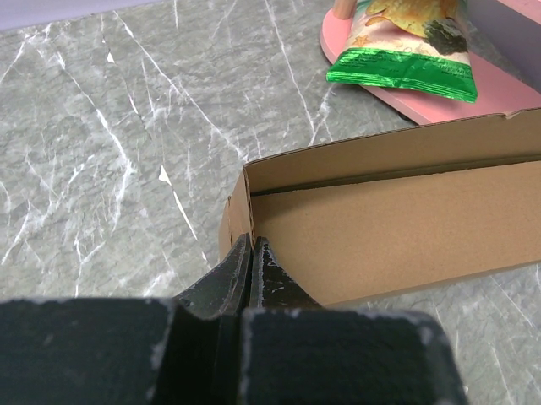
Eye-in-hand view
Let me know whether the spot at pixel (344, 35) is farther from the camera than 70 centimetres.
no
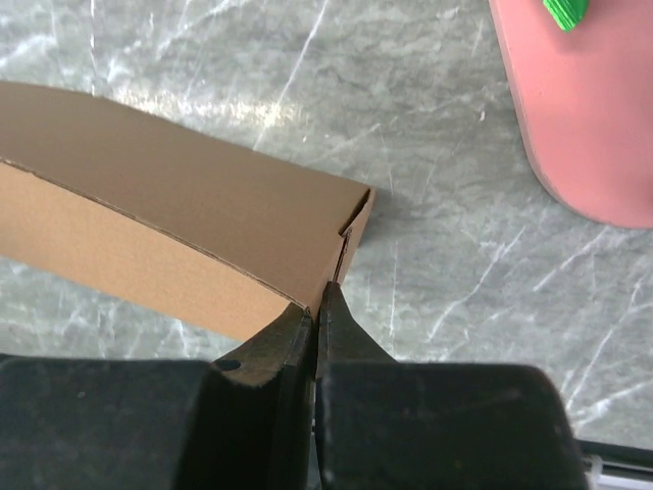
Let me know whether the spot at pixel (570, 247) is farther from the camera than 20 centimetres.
yes
